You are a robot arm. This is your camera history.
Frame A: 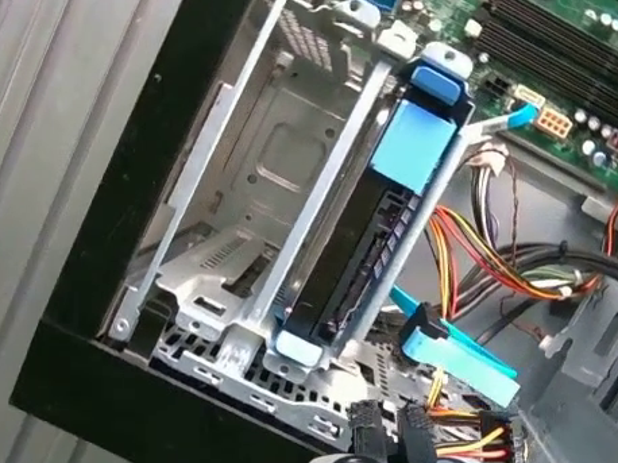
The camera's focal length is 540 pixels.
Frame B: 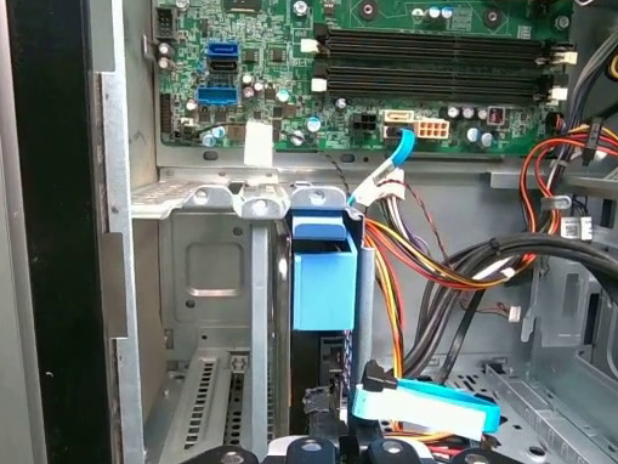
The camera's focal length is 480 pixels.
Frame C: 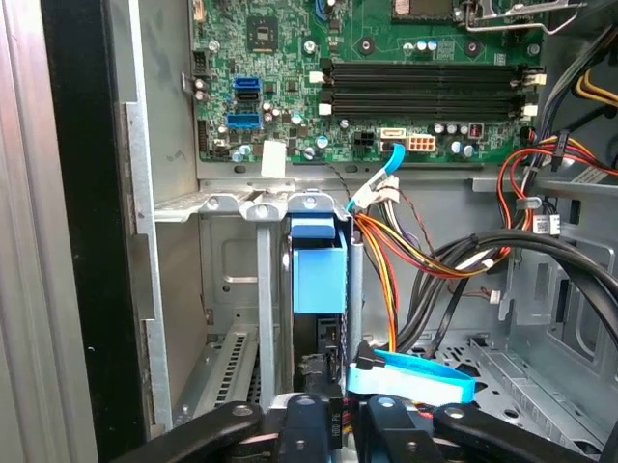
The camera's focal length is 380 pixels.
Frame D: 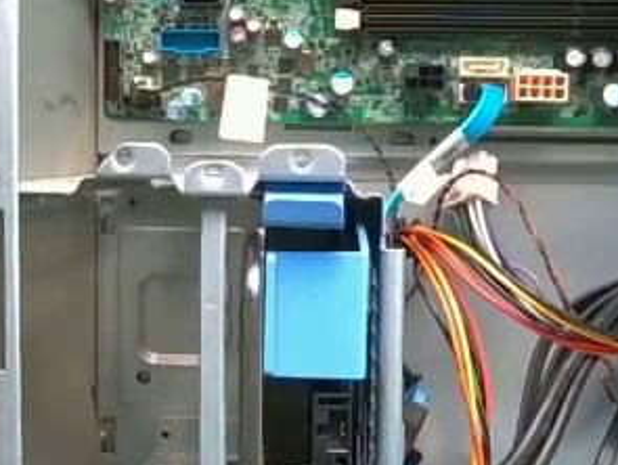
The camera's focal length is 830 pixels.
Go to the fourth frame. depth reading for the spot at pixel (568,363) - 0.28 metres.
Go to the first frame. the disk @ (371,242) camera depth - 0.20 metres.
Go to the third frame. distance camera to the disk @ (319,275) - 0.15 metres.
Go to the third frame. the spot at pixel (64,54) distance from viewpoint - 0.12 metres.
